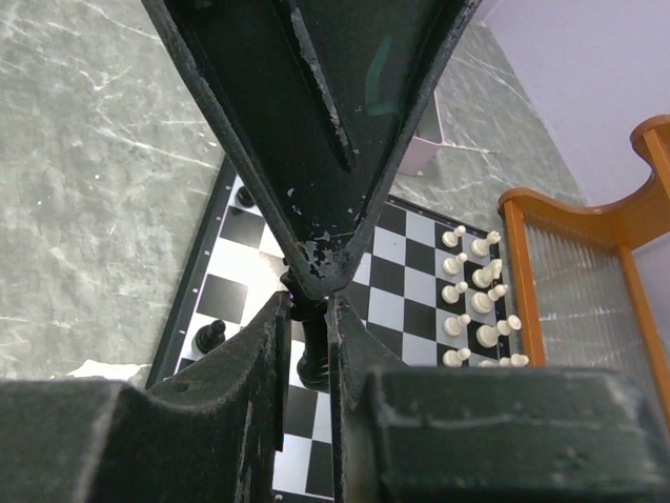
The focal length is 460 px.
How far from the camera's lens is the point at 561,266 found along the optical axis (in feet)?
1.700

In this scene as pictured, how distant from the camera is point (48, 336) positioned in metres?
0.279

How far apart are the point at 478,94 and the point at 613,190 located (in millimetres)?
219

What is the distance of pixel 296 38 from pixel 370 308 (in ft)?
0.951

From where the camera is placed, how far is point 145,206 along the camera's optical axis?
13.72 inches

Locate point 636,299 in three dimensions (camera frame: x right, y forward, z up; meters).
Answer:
(0.345, 0.523, -0.055)

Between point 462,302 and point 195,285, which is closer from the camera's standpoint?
point 195,285

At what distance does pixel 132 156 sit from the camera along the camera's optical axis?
366 millimetres

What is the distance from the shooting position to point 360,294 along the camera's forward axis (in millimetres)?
368

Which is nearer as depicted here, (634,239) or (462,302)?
(462,302)

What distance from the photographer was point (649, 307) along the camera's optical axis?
0.553m

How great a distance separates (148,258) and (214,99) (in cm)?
26.3

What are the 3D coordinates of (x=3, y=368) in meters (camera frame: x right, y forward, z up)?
(-0.193, 0.261, -0.068)

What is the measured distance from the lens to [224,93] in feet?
0.310

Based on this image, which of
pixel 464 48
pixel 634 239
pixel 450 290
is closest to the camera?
pixel 450 290

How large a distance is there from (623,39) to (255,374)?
0.687 m

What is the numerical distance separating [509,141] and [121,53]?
1.551ft

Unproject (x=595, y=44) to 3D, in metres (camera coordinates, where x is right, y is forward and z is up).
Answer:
(0.349, 0.608, 0.277)

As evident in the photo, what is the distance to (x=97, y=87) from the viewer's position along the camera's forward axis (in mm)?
384

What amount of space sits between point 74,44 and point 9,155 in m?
0.134

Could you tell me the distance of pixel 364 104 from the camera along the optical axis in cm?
10.2

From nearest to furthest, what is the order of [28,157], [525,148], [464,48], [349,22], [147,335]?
1. [349,22]
2. [147,335]
3. [28,157]
4. [525,148]
5. [464,48]

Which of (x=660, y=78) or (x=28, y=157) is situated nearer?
(x=28, y=157)
